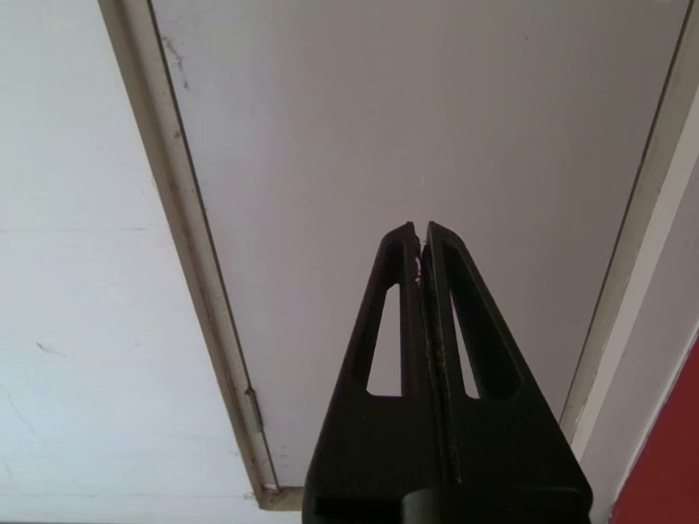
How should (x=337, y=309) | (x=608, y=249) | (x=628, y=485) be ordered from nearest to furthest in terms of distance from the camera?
(x=608, y=249) < (x=337, y=309) < (x=628, y=485)

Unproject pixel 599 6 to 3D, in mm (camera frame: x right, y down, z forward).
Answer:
(227, -233, 473)

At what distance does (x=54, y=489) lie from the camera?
978mm

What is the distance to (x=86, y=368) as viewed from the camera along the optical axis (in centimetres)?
76.5

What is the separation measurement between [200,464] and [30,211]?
515 mm

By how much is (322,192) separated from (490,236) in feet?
0.682

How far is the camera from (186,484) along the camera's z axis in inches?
37.31

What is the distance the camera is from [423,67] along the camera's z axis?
512mm

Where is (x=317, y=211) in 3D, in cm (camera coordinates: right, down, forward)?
(-3.9, -5.8, 61.8)

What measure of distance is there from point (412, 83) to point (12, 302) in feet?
1.863

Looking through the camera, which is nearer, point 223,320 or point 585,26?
point 585,26

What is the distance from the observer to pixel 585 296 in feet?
2.242

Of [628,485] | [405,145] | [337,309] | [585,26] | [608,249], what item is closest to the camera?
[585,26]

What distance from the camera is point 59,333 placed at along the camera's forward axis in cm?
72.2

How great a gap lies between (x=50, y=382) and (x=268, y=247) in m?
0.412

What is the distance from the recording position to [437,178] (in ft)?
1.919

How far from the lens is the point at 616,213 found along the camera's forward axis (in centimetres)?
60.4

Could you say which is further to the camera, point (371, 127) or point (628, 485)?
point (628, 485)

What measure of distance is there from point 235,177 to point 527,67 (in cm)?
32.7

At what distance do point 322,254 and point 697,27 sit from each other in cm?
45.3

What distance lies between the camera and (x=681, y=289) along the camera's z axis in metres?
0.621

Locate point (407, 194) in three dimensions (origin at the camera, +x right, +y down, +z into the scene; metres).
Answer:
(0.064, -0.077, 0.600)

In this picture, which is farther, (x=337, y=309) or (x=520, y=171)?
(x=337, y=309)
